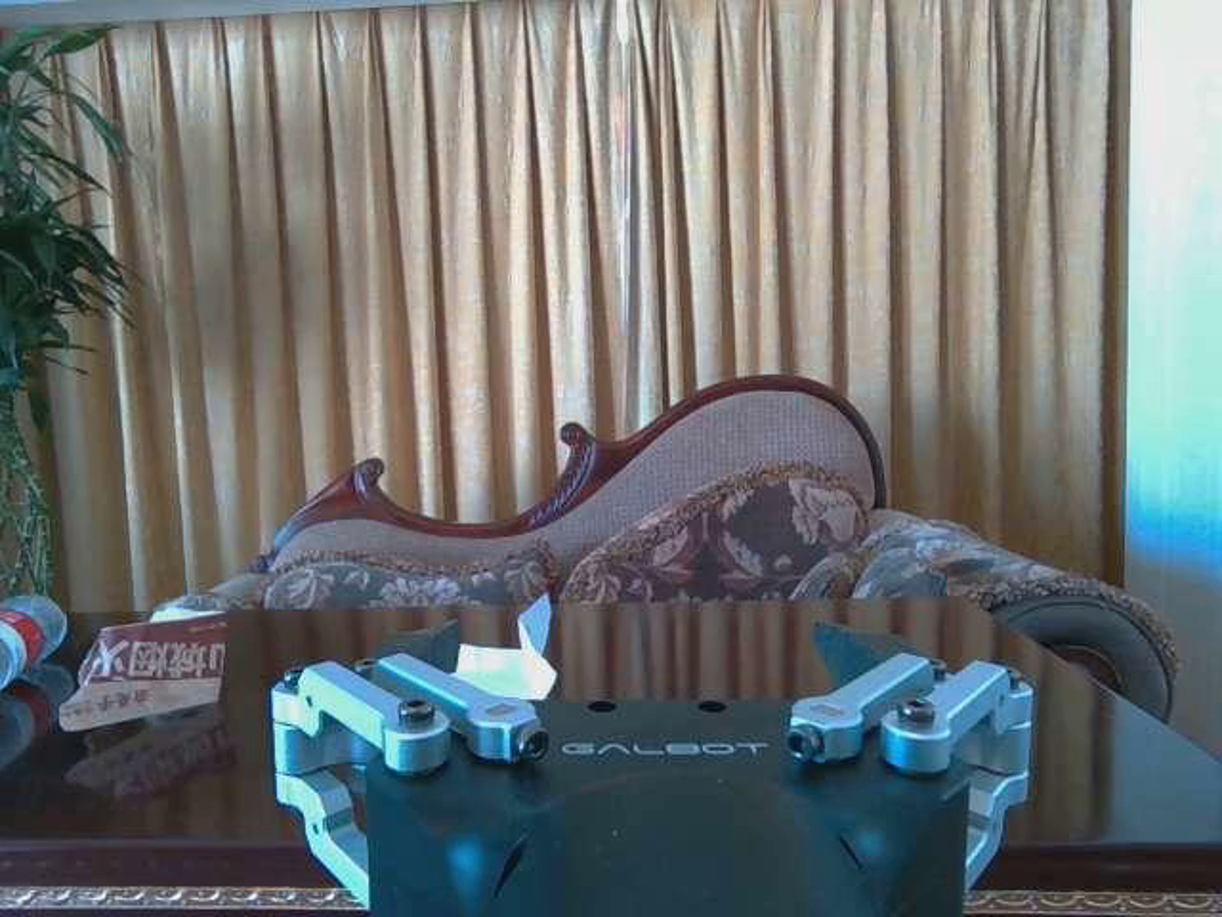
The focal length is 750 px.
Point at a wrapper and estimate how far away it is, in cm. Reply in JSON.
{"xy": [144, 661], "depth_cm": 55.6}
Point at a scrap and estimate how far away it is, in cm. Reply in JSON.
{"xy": [510, 661], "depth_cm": 60.2}
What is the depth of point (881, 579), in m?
1.24
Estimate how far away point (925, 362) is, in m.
2.47
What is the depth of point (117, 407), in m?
2.58
